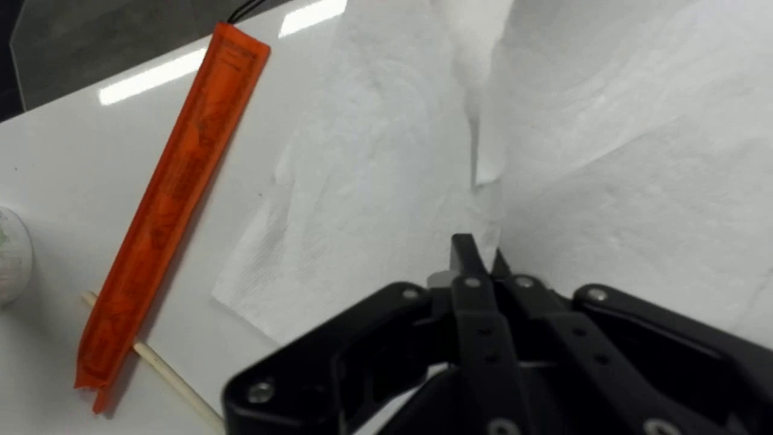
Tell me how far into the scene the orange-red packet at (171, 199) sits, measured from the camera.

9.1 inches

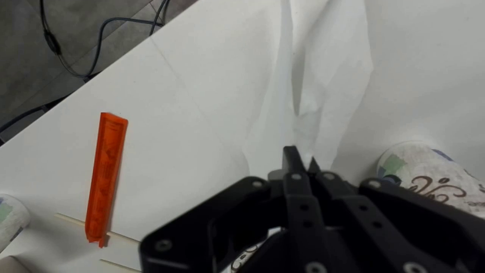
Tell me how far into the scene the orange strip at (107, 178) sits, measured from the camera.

13.3 inches

